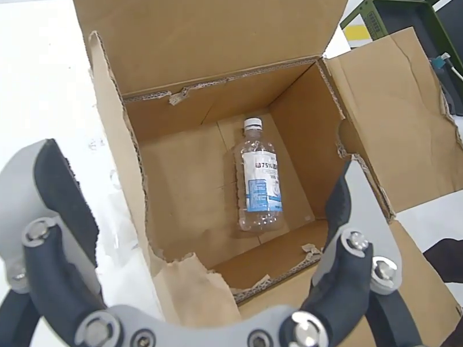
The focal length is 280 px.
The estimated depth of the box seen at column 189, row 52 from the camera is 28.4 cm.
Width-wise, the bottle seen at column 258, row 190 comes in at 5.8 cm.
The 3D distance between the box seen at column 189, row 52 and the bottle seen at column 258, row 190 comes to 20.7 cm.
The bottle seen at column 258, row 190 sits 38.3 cm from the camera.
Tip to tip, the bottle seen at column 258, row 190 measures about 17.2 cm.
